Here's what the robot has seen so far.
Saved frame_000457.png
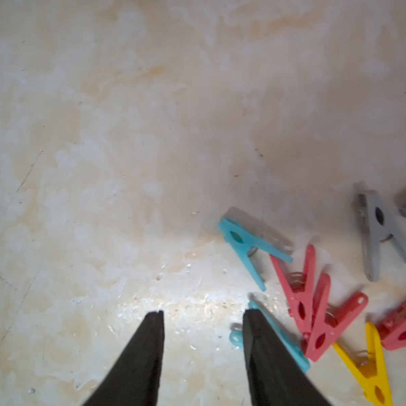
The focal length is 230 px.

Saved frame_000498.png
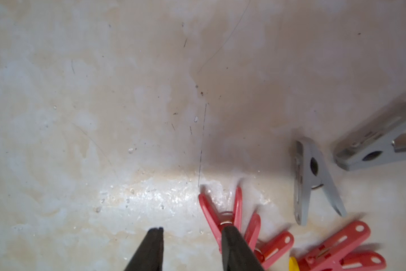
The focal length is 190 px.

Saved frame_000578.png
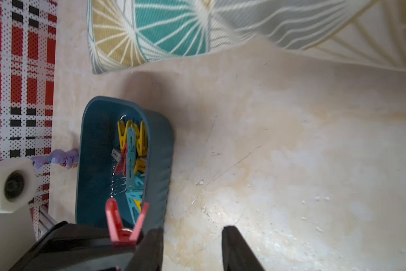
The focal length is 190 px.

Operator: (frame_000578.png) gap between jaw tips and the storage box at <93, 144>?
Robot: Around 0.301 m, I'd say.
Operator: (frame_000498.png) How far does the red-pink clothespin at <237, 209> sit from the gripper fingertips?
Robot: About 0.054 m.
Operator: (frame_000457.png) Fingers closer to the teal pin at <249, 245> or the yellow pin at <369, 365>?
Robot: The teal pin — that one's closer.
